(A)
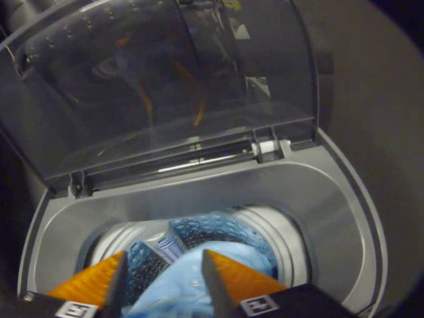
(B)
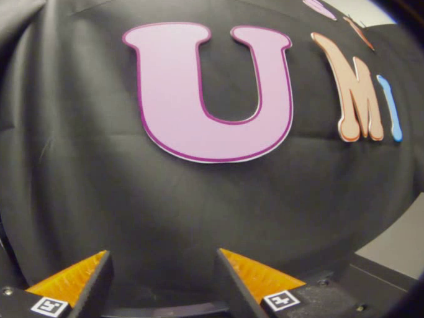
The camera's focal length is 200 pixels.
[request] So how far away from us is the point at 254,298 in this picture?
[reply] roughly 0.076 meters
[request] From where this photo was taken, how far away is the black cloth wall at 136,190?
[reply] roughly 0.276 meters
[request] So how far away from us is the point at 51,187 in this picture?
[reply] roughly 0.242 meters
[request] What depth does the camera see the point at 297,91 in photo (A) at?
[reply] roughly 0.176 meters
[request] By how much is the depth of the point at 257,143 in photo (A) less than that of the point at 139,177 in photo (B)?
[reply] 0.082 meters
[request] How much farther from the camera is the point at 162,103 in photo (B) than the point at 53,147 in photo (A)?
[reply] 0.110 meters
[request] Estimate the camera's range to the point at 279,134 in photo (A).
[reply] roughly 0.202 meters
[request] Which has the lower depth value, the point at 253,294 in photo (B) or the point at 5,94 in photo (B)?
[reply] the point at 253,294 in photo (B)
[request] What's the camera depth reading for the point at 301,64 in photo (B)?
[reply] roughly 0.341 meters
